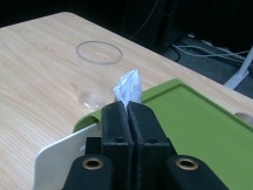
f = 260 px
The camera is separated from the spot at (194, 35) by 2.334 m.
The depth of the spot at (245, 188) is 0.194 m.
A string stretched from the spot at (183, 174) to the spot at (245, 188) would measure 0.153 m.
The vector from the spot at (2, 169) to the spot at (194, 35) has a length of 2.253 m.
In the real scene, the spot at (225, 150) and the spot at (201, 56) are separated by 1.994 m, point to point.
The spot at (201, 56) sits 2.122 m from the camera.
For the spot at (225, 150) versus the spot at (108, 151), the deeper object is the spot at (225, 150).
